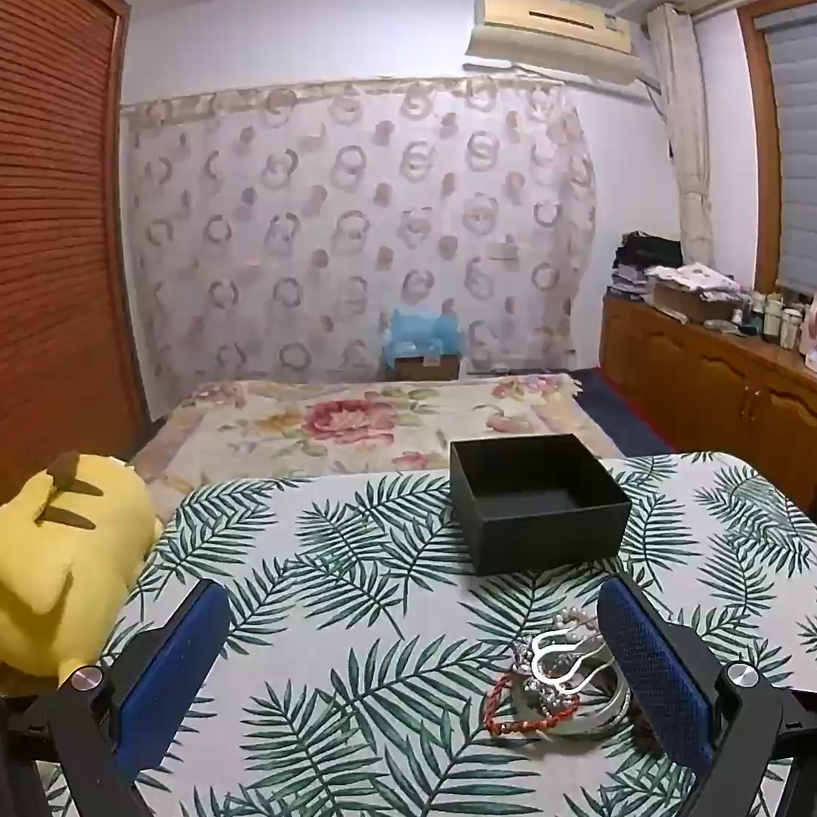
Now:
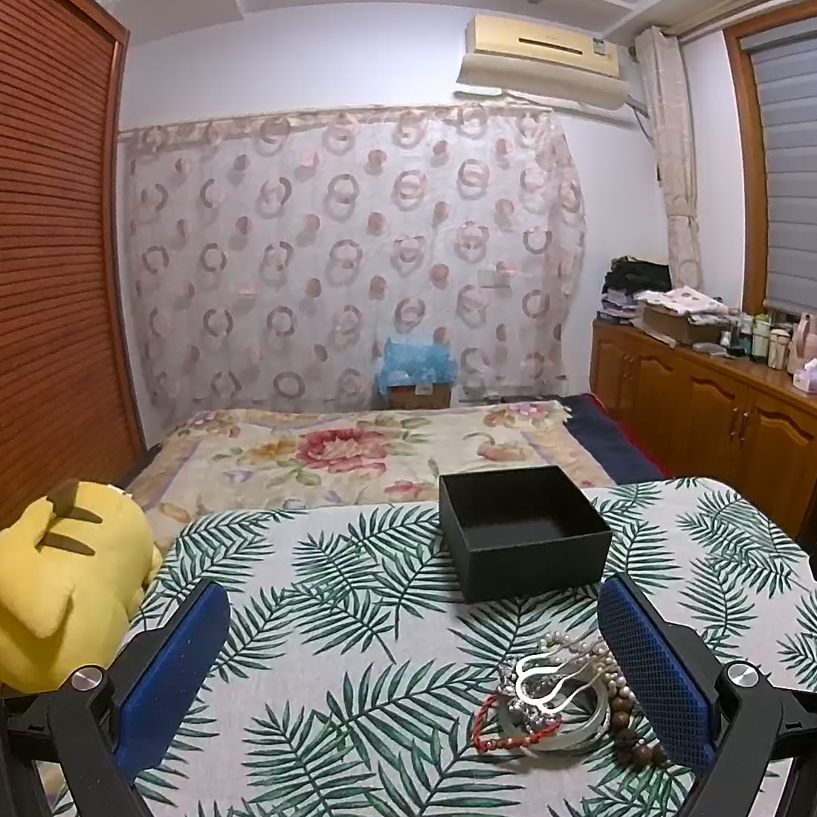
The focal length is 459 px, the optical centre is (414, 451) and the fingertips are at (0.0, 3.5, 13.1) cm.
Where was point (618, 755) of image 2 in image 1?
[637, 740]
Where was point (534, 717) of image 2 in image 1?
[551, 698]
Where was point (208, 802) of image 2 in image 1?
[204, 788]
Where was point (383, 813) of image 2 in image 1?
[389, 801]
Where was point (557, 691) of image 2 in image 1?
[575, 671]
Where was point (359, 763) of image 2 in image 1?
[364, 747]
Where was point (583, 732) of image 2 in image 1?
[601, 715]
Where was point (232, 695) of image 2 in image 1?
[231, 672]
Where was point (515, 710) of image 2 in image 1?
[531, 690]
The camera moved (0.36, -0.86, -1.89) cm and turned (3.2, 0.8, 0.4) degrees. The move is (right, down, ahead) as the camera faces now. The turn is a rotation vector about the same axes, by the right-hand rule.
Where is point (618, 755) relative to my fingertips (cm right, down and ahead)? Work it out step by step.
In image 1: (637, 740)
Lens distortion: too large to triangulate
Estimated depth: about 21.9 cm
Right of the camera: about 12.8 cm
Down from the camera: about 19.0 cm
Offset = (right, down, depth) - fingertips = (12.8, 19.0, 21.9) - (0.0, 3.5, 13.1) = (12.8, 15.5, 8.8) cm
Is that point where the fingertips would close? no
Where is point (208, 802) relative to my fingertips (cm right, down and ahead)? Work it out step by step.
In image 1: (204, 788)
Lens distortion: too large to triangulate
Estimated depth: about 19.2 cm
Right of the camera: about -12.3 cm
Down from the camera: about 20.9 cm
Offset = (right, down, depth) - fingertips = (-12.3, 20.9, 19.2) - (0.0, 3.5, 13.1) = (-12.3, 17.4, 6.1) cm
Is that point where the fingertips would close? no
